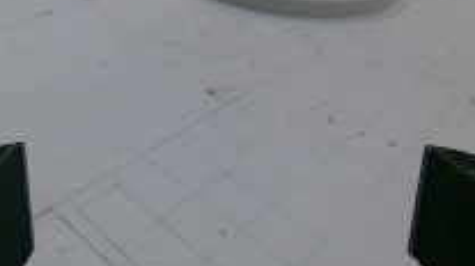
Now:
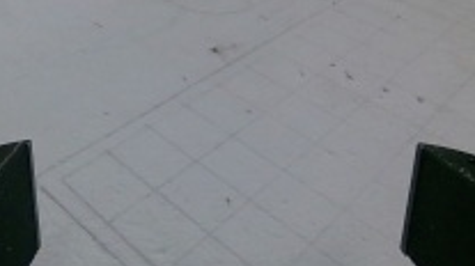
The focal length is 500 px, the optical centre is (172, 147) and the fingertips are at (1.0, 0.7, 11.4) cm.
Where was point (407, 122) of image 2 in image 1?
[380, 164]
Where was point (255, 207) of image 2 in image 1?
[247, 238]
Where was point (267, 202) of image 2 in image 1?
[257, 234]
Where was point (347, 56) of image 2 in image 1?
[329, 101]
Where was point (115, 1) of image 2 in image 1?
[121, 41]
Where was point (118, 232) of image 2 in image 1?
[127, 257]
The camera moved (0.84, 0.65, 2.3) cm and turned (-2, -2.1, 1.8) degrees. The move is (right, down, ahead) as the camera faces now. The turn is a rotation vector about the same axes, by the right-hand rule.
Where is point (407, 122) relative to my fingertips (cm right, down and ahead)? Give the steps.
Match in image 1: (380, 164)
Lens distortion: small
Corrected for the turn = (380, 164) rotated by (2, 2.1, -1.8) degrees = (402, 140)
Shift in y = 140 − 122 = 18 px
Pixels from centre = 140 − 147 = -7 px
Depth = (focal length × move down − pixels from centre × move ahead) / shift = (500 × 0.65 − (-7) × 2.3) / 18 = (325 − (-16.1)) / 18 = 341.1 / 18 = 19.0 cm
Right of the camera = (x − centre x) × depth / focal length = (407 − 172) × 19.0 / 500 = 8.9 cm
Down from the camera = (y − centre y) × depth / focal length = (122 − 147) × 19.0 / 500 = -0.9 cm
Offset = (right, down, depth) − fingertips = (8.9, -0.9, 19.0) − (1.0, 0.7, 11.4) = (7.9, -1.6, 7.6) cm
If I closed now, would that point be between the fingertips? no
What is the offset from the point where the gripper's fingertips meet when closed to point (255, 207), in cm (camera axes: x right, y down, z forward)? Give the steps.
Match in image 1: (247, 238)
Lens distortion: small
Corrected for the turn = (247, 238) rotated by (2, 2.1, -1.8) degrees = (268, 218)
Shift in x = 268 − 255 = 13 px
Pixels from centre = 268 − 172 = 96 px
Depth = (focal length × move right − pixels from centre × move ahead) / shift = (500 × 0.84 − 96 × 2.3) / 13 = (420 − 220.8) / 13 = 199.2 / 13 = 15.3 cm
Right of the camera = (x − centre x) × depth / focal length = (255 − 172) × 15.3 / 500 = 2.5 cm
Down from the camera = (y − centre y) × depth / focal length = (207 − 147) × 15.3 / 500 = 1.8 cm
Offset = (right, down, depth) − fingertips = (2.5, 1.8, 15.3) − (1.0, 0.7, 11.4) = (1.5, 1.1, 3.9) cm
If I closed now, would that point be between the fingertips? no
